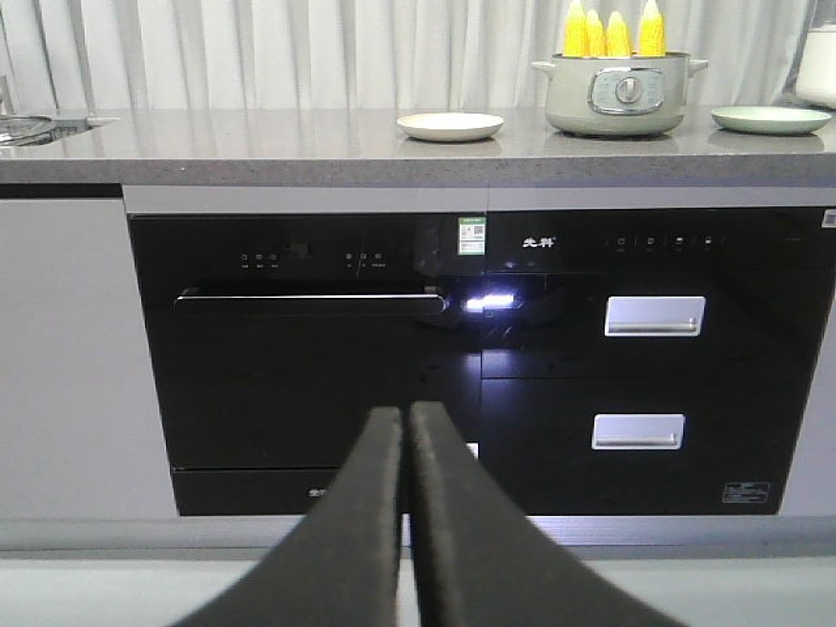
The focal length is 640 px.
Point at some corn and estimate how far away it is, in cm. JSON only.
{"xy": [651, 32], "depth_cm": 115.8}
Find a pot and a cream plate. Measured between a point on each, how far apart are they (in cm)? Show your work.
Pot: at (625, 97), depth ≈ 105.7 cm
Cream plate: at (468, 129), depth ≈ 109.6 cm
Offset across the image ≈ 25.5 cm
Depth offset = 109.6 - 105.7 = 3.9 cm
Total distance = sqrt(offset across the image^2 + depth offset^2) = sqrt(25.5^2 + 3.9^2) = 25.8 cm
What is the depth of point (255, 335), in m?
1.12
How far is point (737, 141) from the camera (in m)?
1.08
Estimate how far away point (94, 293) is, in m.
1.09
